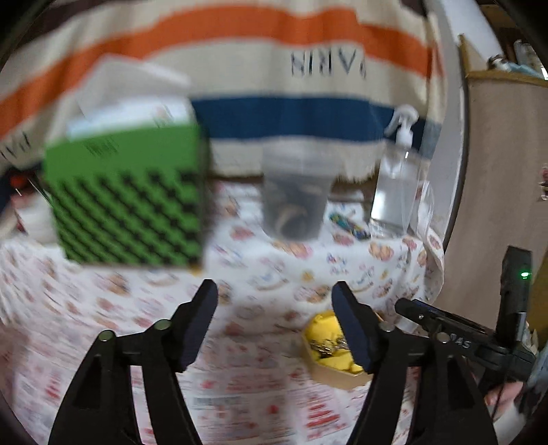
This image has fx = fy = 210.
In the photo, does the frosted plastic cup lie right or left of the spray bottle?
left
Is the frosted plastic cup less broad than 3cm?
no
